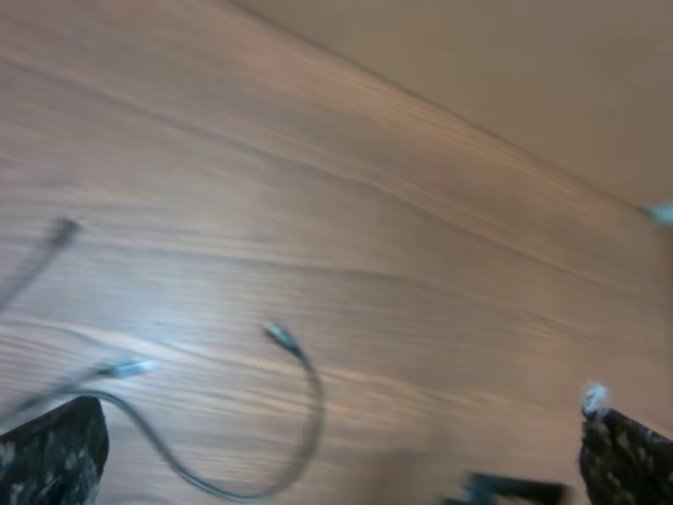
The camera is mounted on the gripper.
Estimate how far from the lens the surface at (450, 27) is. around 0.542 metres
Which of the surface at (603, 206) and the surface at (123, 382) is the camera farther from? the surface at (603, 206)
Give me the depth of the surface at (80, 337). around 0.399 metres
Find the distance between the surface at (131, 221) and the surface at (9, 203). around 0.091 metres
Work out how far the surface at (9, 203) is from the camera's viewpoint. around 0.398 metres
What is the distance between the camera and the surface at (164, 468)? around 0.406 metres
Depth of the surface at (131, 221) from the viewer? around 0.440 metres
